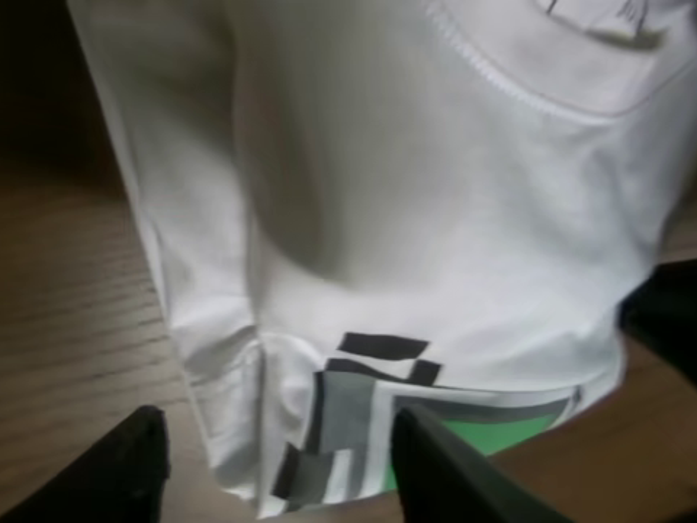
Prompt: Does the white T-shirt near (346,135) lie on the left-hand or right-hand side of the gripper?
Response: Right.

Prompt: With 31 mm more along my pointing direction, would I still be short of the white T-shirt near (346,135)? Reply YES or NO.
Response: YES.

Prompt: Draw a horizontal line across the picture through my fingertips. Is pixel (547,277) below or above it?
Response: Above.

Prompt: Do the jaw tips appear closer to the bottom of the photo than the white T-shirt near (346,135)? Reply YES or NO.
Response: YES.

